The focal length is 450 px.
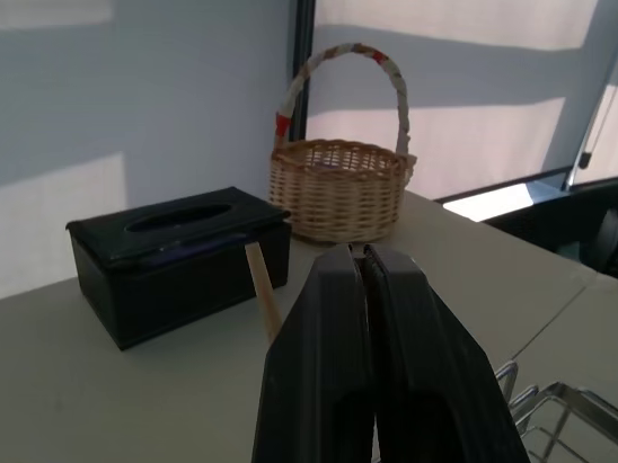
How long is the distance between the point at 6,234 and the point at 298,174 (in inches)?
16.01

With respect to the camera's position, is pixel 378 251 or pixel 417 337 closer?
pixel 417 337

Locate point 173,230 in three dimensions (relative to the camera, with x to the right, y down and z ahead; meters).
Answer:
(-0.133, -0.001, 0.437)

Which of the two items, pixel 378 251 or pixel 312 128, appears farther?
pixel 312 128

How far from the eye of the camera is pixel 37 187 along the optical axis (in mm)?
611

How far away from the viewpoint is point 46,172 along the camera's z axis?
61.1cm

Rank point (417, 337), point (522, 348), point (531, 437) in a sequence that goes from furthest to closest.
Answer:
point (522, 348) > point (531, 437) > point (417, 337)

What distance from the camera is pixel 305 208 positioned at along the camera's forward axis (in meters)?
0.578

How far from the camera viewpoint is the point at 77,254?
17.64 inches

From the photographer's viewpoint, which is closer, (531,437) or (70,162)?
(531,437)

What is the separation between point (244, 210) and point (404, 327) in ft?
1.416

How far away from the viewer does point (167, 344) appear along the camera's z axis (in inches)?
16.92

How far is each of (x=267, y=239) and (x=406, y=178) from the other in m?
0.257

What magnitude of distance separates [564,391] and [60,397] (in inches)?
14.44

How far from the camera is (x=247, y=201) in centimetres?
51.0

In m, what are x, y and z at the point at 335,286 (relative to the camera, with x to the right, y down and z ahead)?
(0.004, 0.009, 0.074)

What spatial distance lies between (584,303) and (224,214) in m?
0.445

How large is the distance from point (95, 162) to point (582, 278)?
704mm

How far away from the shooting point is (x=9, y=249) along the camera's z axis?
0.617 metres

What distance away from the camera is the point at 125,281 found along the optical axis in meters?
0.392

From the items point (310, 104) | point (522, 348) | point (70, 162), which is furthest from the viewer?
point (310, 104)

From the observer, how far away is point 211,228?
44.8cm

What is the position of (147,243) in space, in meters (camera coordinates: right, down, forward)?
(-0.149, 0.012, 0.413)
